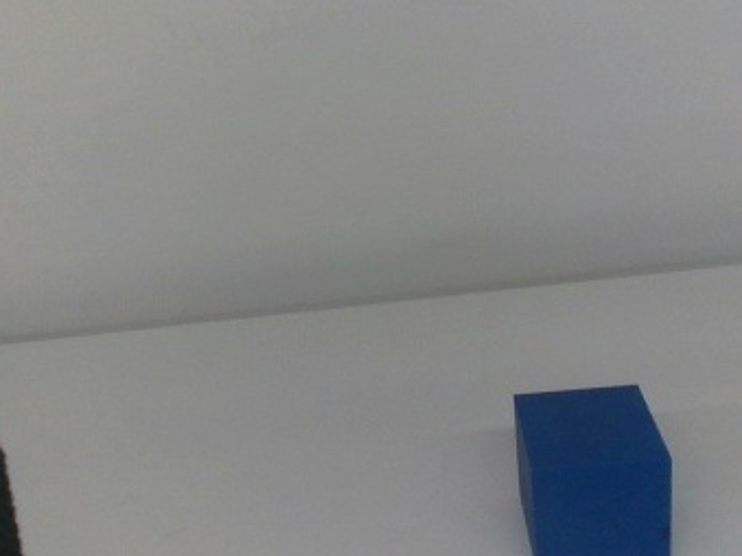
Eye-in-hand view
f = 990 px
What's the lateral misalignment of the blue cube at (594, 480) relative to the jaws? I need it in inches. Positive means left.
-3.1

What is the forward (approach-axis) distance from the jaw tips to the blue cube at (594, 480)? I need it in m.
0.196

